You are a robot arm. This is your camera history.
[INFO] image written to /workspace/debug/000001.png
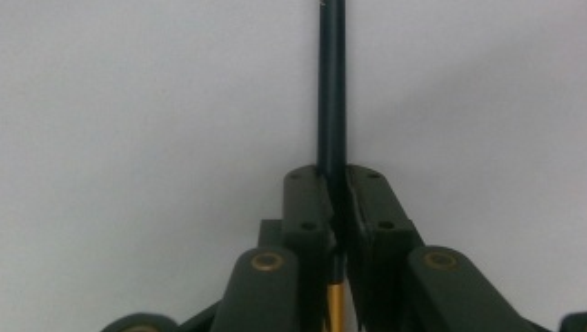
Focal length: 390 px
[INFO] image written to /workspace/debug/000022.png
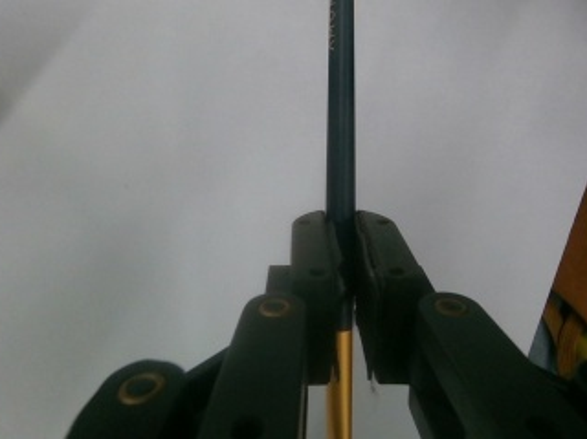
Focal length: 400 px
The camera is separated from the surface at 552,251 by 22.7 cm.
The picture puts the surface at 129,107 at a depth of 20.6 cm.
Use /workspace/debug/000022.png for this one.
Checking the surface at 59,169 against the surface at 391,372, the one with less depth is the surface at 391,372.
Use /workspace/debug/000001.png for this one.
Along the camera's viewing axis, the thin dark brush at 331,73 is 10.5 cm out.
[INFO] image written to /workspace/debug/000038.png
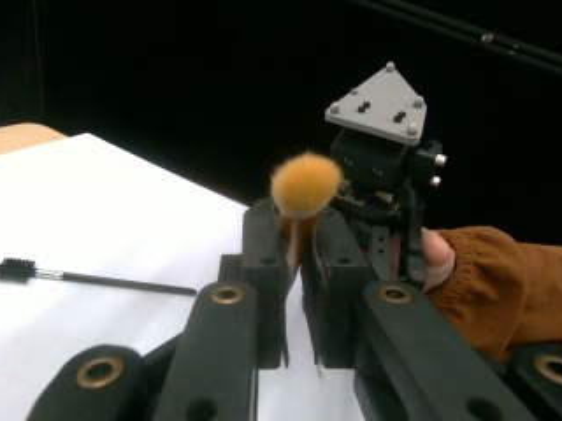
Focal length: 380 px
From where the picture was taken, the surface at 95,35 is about 112.8 cm away.
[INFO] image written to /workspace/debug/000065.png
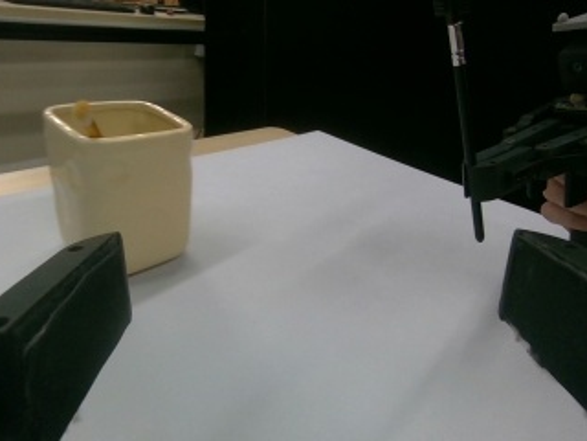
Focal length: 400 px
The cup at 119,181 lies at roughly 24.4 cm from the camera.
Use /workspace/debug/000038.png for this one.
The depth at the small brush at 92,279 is 31.0 cm.
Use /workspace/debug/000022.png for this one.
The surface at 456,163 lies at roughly 23.1 cm from the camera.
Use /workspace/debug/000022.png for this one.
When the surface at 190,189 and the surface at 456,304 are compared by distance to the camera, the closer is the surface at 456,304.
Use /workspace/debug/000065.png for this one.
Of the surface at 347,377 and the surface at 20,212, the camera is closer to the surface at 347,377.
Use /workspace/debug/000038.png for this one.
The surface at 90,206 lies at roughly 40.6 cm from the camera.
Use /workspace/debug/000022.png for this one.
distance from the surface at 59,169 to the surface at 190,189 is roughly 6.2 cm
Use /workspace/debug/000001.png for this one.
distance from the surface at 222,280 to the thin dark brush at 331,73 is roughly 6.5 cm
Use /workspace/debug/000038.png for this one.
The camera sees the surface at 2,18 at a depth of 104.6 cm.
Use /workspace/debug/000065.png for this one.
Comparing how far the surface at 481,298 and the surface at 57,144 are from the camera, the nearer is the surface at 57,144.
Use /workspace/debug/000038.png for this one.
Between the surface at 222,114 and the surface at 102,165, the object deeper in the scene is the surface at 222,114.
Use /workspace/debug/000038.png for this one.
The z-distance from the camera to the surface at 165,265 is 36.7 cm.
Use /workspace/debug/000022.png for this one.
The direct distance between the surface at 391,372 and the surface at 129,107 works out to 19.0 cm.
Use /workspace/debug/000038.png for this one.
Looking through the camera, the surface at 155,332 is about 29.3 cm away.
